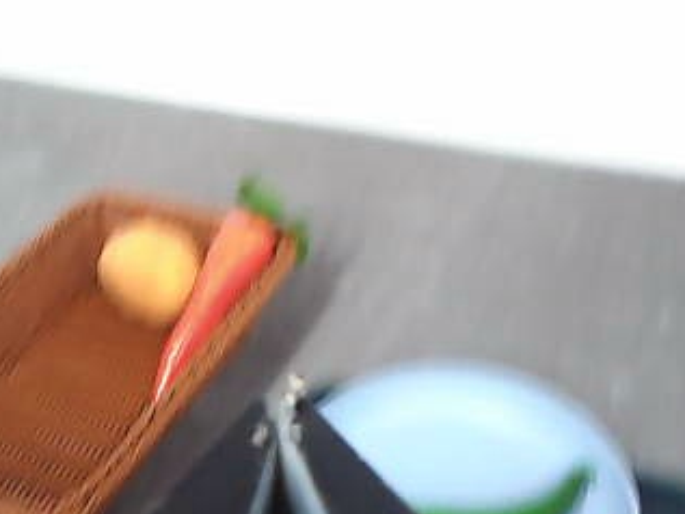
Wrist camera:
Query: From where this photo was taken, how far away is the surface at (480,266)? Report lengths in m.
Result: 0.744
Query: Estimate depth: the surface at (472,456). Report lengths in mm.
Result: 583
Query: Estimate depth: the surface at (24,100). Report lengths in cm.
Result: 101.2
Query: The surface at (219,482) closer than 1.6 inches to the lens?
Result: no
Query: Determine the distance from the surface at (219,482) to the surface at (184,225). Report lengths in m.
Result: 0.605
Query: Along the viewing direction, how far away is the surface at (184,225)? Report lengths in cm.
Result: 69.6
